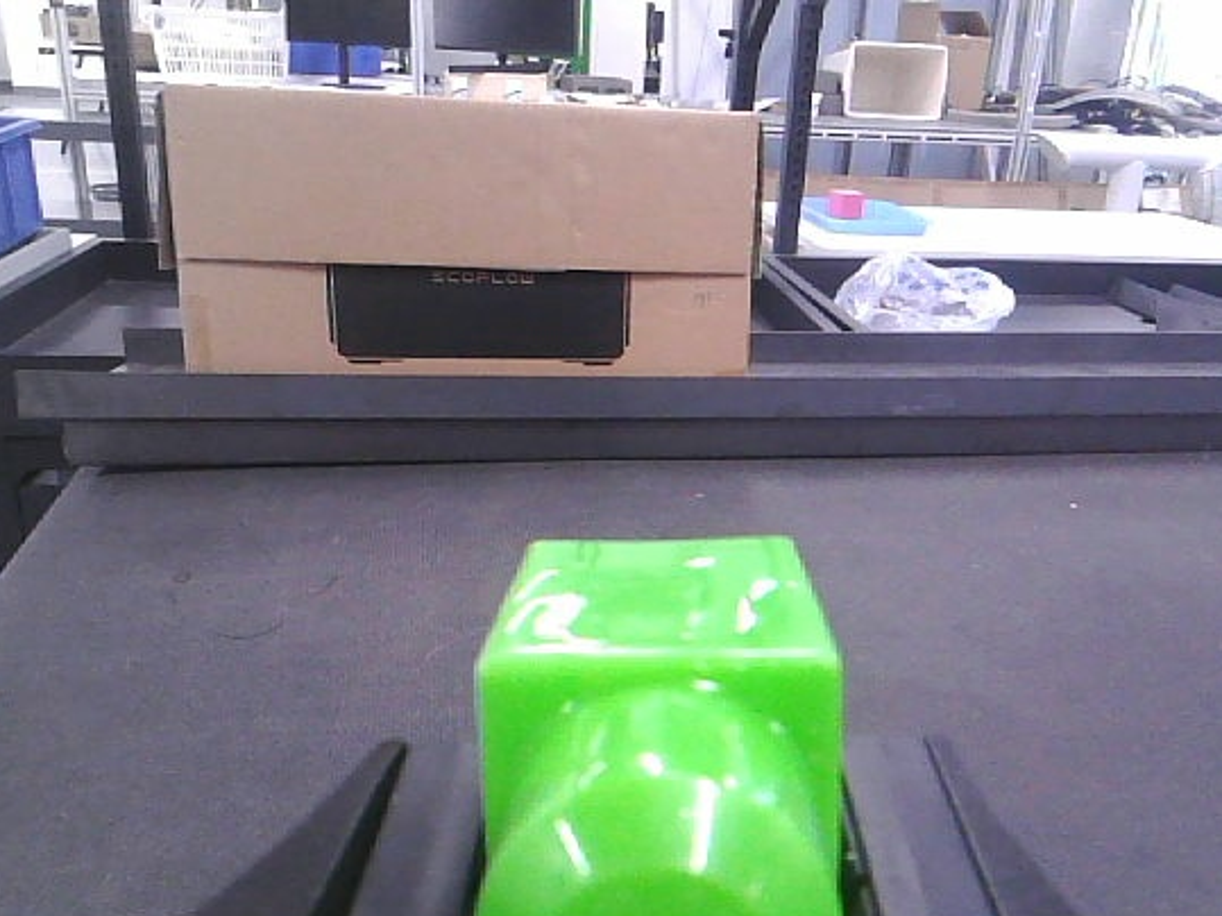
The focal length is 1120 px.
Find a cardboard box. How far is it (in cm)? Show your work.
Pixel: (361, 232)
Endpoints: (171, 228), (753, 237)
Size in pixels = √((753 - 171)² + (237 - 228)²) = 582 px
True size ≈ 44.7 cm
Depth = focal length · true size / size in pixels = 1120 · 44.7 / 582 = 86.0 cm
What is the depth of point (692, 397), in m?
0.925
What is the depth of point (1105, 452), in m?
1.023
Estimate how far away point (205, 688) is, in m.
0.613
